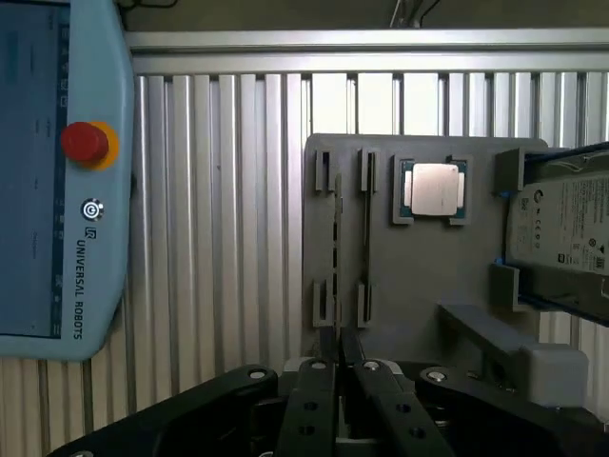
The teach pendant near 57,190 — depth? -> Looks like 29.2 cm.
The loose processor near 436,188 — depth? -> The camera is 30.5 cm from the loose processor near 436,188.
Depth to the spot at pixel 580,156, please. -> 23.5 cm or so.
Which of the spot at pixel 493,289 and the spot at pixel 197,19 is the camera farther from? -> the spot at pixel 197,19
